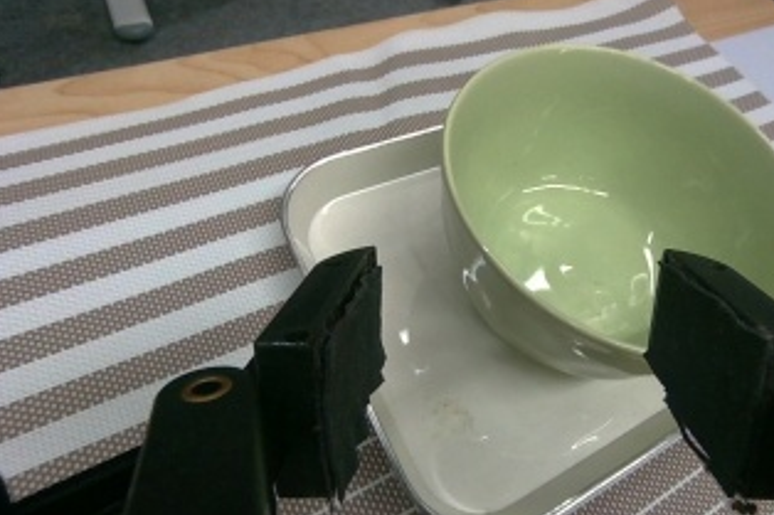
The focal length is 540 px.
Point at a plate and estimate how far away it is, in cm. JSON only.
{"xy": [509, 437], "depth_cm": 18.0}
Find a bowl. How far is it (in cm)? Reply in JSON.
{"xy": [607, 166], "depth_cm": 21.4}
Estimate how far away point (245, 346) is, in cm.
18.2
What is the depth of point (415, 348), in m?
0.189
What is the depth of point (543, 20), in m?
0.305
